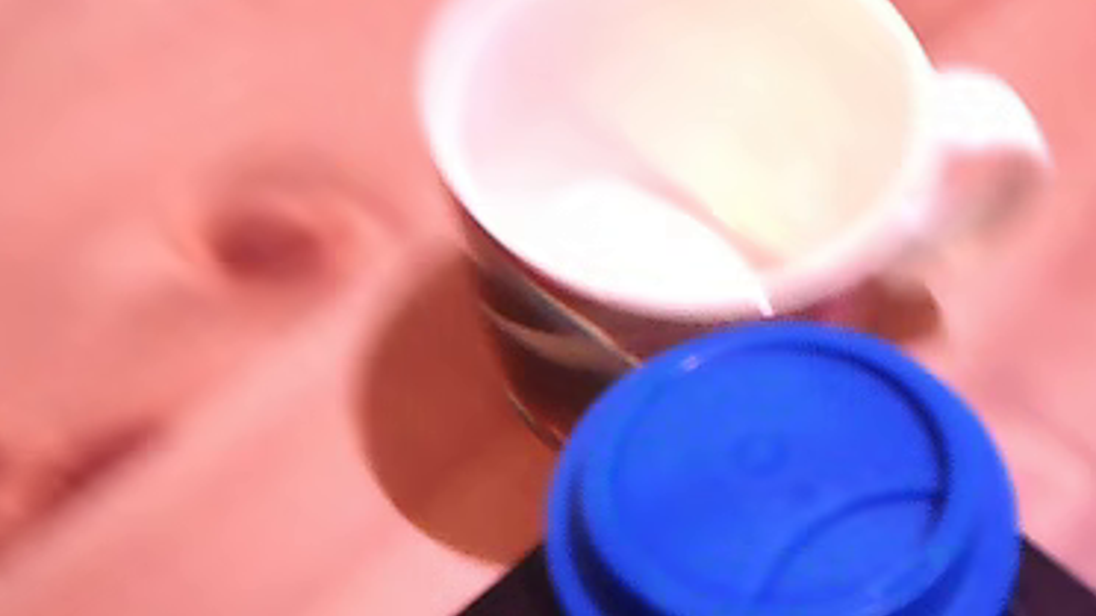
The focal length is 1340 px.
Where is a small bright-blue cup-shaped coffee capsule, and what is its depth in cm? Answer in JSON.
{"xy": [785, 523], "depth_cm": 9.3}
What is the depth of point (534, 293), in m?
0.20
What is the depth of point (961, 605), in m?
0.09
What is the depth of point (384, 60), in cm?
31.5
